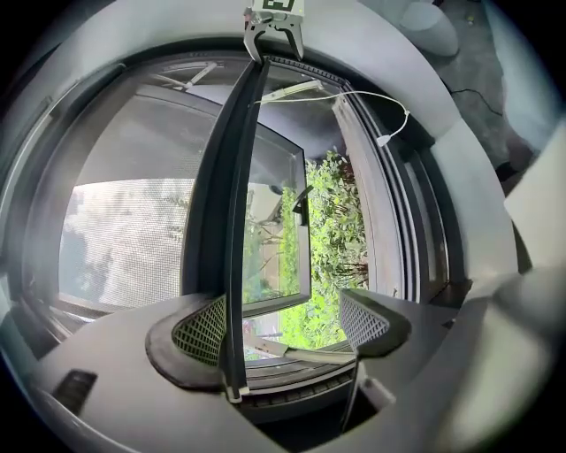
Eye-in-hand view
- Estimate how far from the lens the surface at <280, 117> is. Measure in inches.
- Maybe 18.1 inches.
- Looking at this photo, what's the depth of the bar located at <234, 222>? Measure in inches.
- Close to 4.5 inches.
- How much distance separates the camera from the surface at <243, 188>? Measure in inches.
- Looks like 4.9 inches.
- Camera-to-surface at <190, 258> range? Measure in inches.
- 3.8 inches from the camera.
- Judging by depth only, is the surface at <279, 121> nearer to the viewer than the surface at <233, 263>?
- No
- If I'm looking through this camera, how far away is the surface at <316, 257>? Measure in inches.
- Roughly 22.1 inches from the viewpoint.
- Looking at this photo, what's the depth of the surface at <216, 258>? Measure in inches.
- Roughly 4.1 inches from the viewpoint.
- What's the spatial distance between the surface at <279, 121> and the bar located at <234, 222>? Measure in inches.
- It comes to 22.5 inches.
